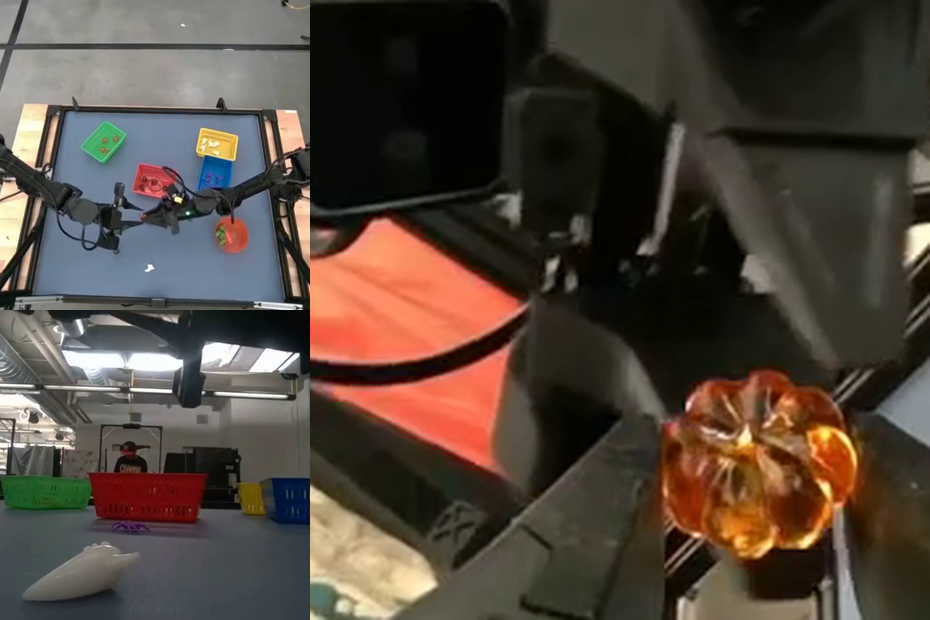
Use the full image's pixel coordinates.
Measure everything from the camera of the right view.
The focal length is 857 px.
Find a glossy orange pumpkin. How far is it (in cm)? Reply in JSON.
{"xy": [760, 461], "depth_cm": 9.8}
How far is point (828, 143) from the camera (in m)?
0.11
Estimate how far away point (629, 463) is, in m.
0.08
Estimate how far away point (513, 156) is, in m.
0.17
